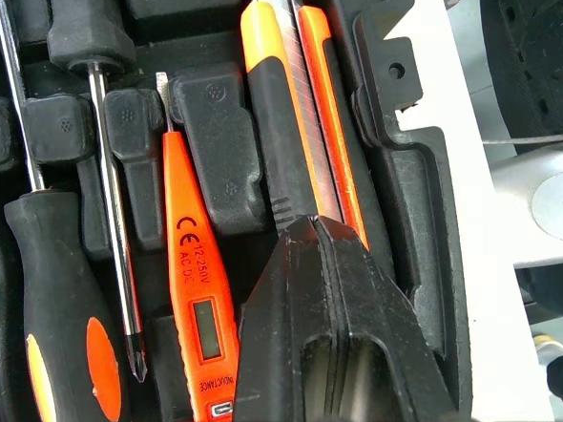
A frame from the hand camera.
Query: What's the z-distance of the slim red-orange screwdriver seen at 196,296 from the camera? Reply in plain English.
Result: 109mm or so.
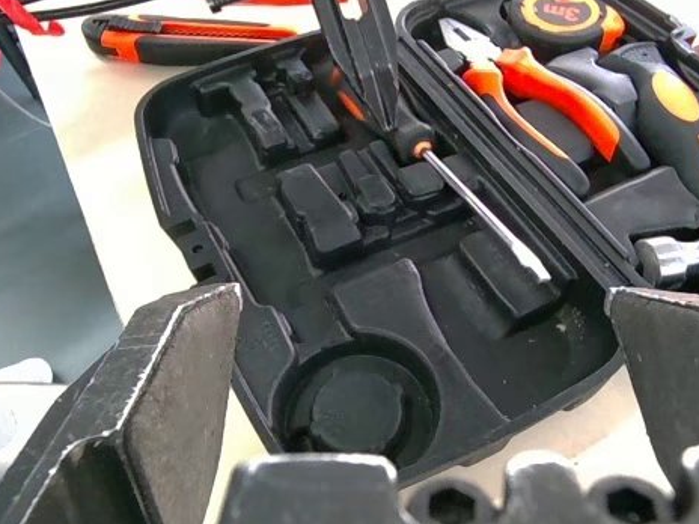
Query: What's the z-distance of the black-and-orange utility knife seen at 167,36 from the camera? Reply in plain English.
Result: 356mm or so.
